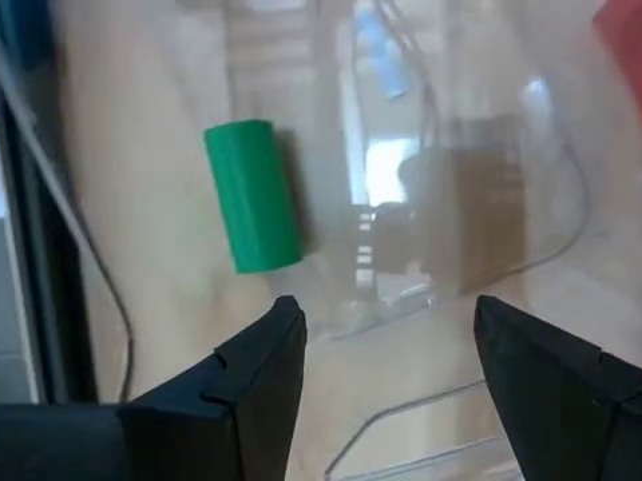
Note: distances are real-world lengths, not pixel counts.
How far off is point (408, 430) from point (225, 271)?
118mm

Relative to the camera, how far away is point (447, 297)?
0.624ft

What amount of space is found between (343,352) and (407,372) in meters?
0.032

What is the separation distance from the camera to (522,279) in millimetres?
180

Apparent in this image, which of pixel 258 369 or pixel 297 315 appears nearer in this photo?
pixel 258 369

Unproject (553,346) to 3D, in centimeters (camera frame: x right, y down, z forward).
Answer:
(4.1, 1.9, 7.4)

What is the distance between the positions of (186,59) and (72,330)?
0.507 ft

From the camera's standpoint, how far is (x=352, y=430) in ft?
0.697

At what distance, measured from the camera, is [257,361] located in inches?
2.83

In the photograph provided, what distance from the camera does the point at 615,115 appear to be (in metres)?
0.161

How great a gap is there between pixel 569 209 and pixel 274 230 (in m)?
0.121

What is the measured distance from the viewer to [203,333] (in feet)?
0.750

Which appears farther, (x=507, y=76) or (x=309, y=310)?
(x=309, y=310)

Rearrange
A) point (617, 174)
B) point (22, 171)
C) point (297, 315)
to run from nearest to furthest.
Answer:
point (297, 315)
point (617, 174)
point (22, 171)

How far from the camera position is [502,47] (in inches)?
6.69

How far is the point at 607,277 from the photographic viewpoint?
6.70 inches

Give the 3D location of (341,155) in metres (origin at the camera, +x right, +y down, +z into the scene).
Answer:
(0.010, -0.038, 0.195)

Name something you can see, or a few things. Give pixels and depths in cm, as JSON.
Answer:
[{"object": "green cylinder", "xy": [254, 195], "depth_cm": 17.7}]
